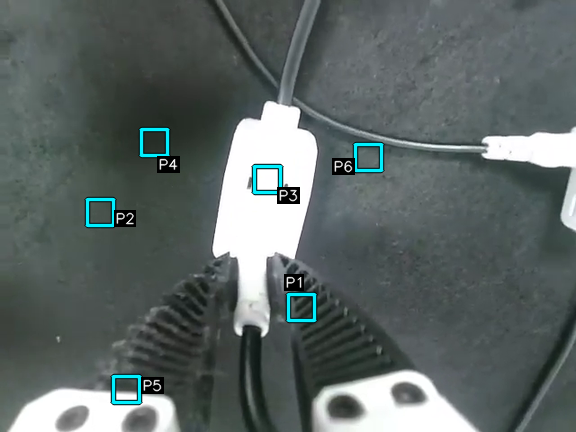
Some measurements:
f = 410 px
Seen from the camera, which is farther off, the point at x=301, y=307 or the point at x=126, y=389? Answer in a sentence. Between the point at x=301, y=307 and the point at x=126, y=389, the object deeper in the scene is the point at x=301, y=307.
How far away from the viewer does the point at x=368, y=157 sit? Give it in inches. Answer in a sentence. The z-distance from the camera to the point at x=368, y=157 is 5.8 in.
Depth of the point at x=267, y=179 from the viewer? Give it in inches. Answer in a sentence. Looking through the camera, the point at x=267, y=179 is about 5.3 in away.
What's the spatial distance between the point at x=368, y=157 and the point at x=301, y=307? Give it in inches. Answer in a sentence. Between the point at x=368, y=157 and the point at x=301, y=307, the distance is 2.6 in.
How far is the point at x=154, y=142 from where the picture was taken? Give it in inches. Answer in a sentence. Relative to the camera, the point at x=154, y=142 sits at a depth of 5.8 in.
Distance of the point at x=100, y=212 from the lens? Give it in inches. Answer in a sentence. The point at x=100, y=212 appears at a camera distance of 6.2 in.
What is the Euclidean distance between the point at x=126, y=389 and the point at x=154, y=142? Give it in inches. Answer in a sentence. A string stretched from the point at x=126, y=389 to the point at x=154, y=142 would measure 3.6 in.
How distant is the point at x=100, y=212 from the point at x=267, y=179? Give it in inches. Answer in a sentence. The Euclidean distance from the point at x=267, y=179 to the point at x=100, y=212 measures 2.7 in.
